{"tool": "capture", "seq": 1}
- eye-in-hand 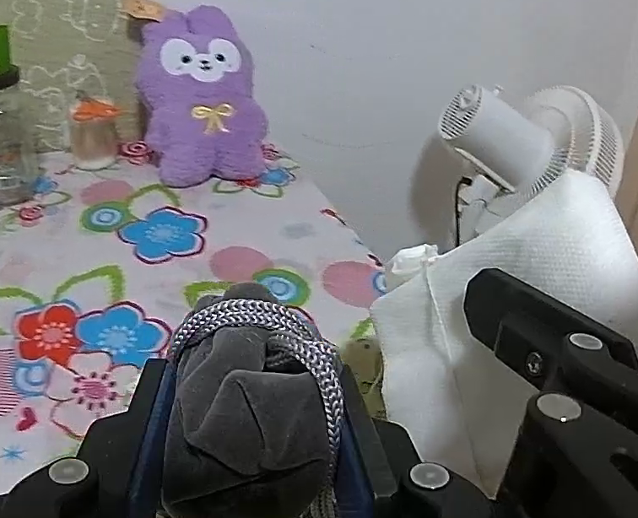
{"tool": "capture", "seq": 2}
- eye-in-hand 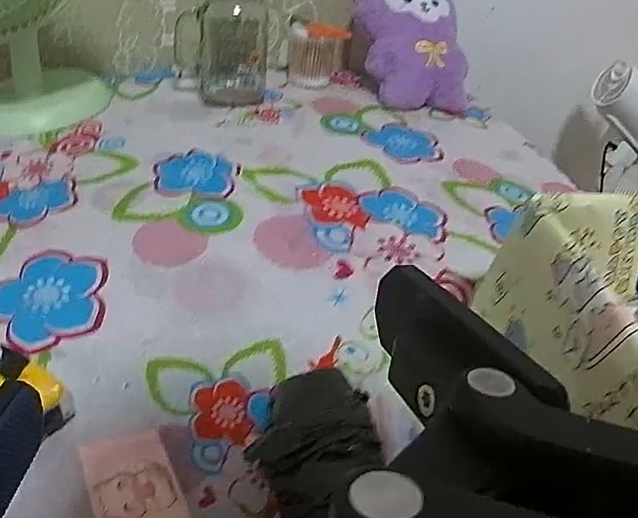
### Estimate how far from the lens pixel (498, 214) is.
The range from the camera to pixel (498, 214) is 0.436 m.

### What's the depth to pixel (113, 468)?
Measured from the camera, pixel (113, 468) is 0.206 m away.

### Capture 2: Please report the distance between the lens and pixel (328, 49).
The photo places pixel (328, 49) at a depth of 0.604 m.

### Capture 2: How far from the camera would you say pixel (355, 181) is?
Measured from the camera, pixel (355, 181) is 0.452 m away.

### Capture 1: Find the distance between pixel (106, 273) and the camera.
The camera is separated from pixel (106, 273) by 0.409 m.

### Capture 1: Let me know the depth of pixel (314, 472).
The estimated depth of pixel (314, 472) from the camera is 0.097 m.

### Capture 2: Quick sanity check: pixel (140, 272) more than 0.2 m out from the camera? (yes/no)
Yes.

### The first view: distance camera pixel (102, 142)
The distance from the camera to pixel (102, 142) comes out to 0.550 m.

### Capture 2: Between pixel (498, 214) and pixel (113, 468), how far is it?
Measured point to point, pixel (113, 468) and pixel (498, 214) are 0.362 m apart.

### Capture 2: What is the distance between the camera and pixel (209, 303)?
Along the camera's viewing axis, pixel (209, 303) is 0.312 m out.

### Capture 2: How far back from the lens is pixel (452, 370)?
Seen from the camera, pixel (452, 370) lies at a depth of 0.086 m.

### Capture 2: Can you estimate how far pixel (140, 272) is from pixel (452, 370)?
The vector from pixel (452, 370) to pixel (140, 272) has a length of 0.277 m.

